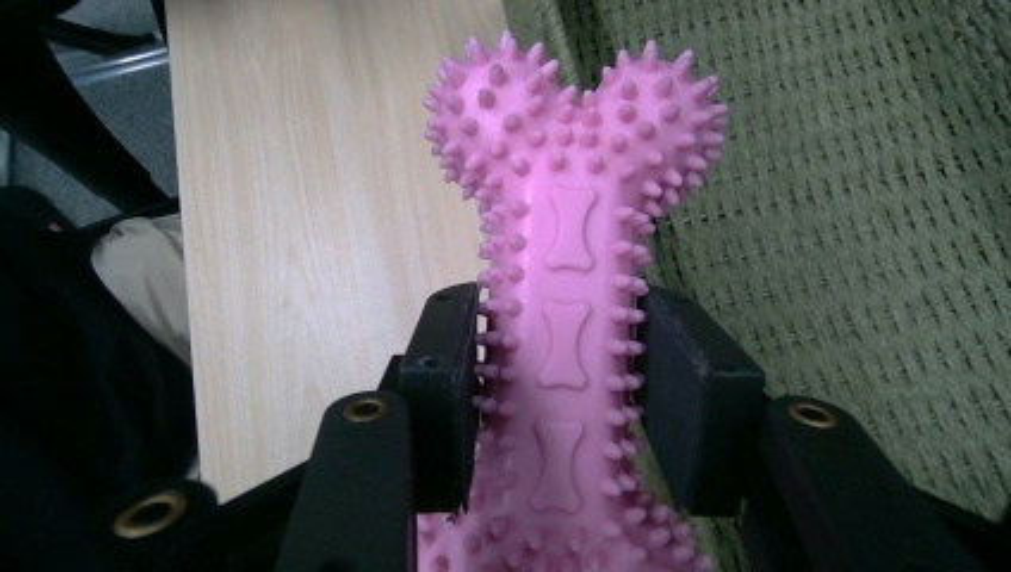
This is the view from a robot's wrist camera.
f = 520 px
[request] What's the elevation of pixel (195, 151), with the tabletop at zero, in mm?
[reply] around 0 mm
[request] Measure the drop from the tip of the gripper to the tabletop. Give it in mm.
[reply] around 179 mm
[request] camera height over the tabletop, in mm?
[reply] around 290 mm
